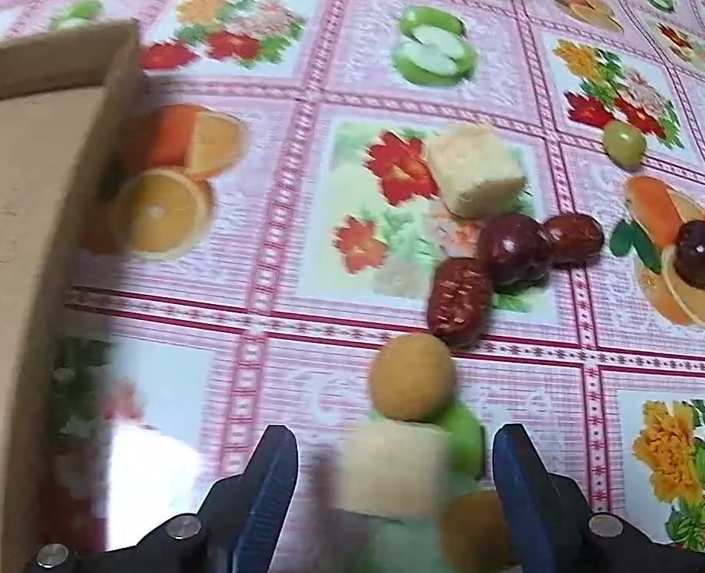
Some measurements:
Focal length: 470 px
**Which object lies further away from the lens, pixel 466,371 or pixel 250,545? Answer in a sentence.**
Between pixel 250,545 and pixel 466,371, the one that lies farther from the camera is pixel 466,371.

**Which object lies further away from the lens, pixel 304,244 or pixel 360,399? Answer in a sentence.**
Between pixel 360,399 and pixel 304,244, the one that lies farther from the camera is pixel 304,244.

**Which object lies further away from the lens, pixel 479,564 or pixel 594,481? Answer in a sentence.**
Between pixel 594,481 and pixel 479,564, the one that lies farther from the camera is pixel 594,481.

